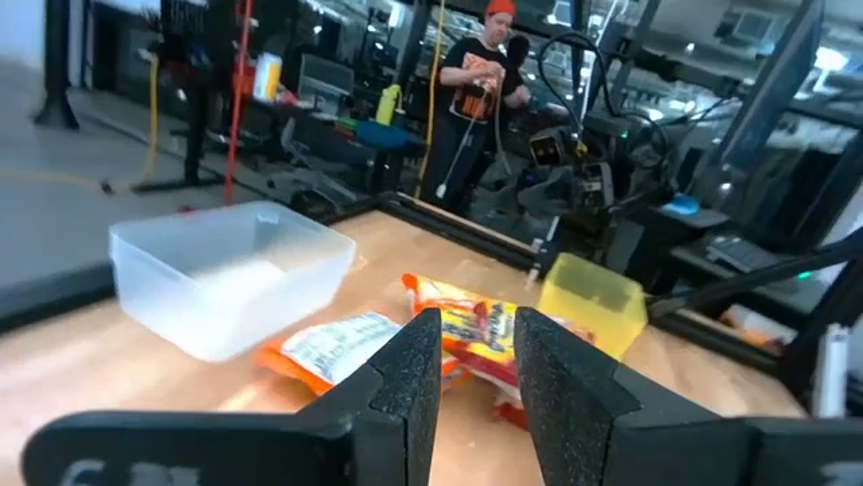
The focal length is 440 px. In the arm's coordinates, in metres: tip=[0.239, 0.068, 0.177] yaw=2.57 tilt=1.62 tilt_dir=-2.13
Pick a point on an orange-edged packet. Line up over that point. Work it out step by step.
Orange-edged packet: pixel (331, 348)
Where the gripper would land: below the image
Gap right in the image ≈ -0.043 m
Gap up in the image ≈ 0.200 m
Image right, in the arm's axes = (cos(yaw), sin(yaw)) = (cos(2.57), sin(2.57)) = (-0.841, 0.541)
Image up, in the arm's axes = (-sin(yaw), cos(yaw)) = (-0.541, -0.841)
Move = gap right × image right + gap up × image up = -0.043 × (-0.841, 0.541) + 0.200 × (-0.541, -0.841) = (-0.072, -0.191) m
New position = tip + move = (0.239, 0.068) + (-0.072, -0.191) = (0.167, -0.123) m
Distance to move = √((-0.072)² + (-0.191)²) = 0.204 m
Lined up to begin with (within 0.02 m)? 0.204 ≥ 0.02, so no
